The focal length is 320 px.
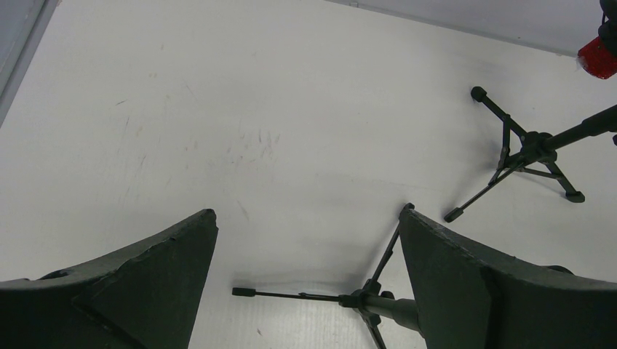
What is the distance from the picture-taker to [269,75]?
0.398m

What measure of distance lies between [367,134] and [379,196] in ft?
0.267

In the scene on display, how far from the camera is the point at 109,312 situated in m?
0.067

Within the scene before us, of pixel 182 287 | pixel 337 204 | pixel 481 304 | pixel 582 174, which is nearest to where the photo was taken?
pixel 481 304

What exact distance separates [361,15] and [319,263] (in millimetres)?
356

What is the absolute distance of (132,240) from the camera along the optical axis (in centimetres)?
31.9

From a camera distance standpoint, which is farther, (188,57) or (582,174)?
(582,174)

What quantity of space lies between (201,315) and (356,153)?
0.246 m

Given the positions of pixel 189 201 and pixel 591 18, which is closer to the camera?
pixel 189 201

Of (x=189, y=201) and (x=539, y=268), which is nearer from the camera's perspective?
(x=539, y=268)

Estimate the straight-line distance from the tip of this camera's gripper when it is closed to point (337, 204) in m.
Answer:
0.211

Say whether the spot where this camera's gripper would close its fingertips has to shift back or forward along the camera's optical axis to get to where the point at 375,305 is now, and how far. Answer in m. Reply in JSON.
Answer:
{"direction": "forward", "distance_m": 0.113}

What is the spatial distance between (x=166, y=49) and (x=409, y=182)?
349 millimetres

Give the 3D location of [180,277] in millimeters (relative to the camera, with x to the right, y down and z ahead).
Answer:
(-45, 33, 104)

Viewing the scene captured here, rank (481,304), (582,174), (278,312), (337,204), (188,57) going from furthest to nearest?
(582,174) > (188,57) > (337,204) > (278,312) > (481,304)

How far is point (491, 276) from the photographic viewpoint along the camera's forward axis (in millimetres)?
74

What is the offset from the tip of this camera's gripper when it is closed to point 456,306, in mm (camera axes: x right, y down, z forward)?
(44, 19, -59)

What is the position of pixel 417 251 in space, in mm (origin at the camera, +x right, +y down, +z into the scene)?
(41, 29, 122)

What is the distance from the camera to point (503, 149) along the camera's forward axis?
0.386 metres

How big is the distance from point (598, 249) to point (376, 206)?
0.298m

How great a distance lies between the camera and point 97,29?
0.387 meters

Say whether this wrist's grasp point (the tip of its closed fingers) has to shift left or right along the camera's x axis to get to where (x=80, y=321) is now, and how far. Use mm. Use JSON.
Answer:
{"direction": "left", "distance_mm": 43}

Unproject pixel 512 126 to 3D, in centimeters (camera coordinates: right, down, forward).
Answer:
(24.3, -6.3, 37.3)

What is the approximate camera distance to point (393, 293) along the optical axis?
0.337m

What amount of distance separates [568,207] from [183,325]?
0.482 meters

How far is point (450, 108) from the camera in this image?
42.1cm

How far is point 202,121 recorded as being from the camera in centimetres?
36.8
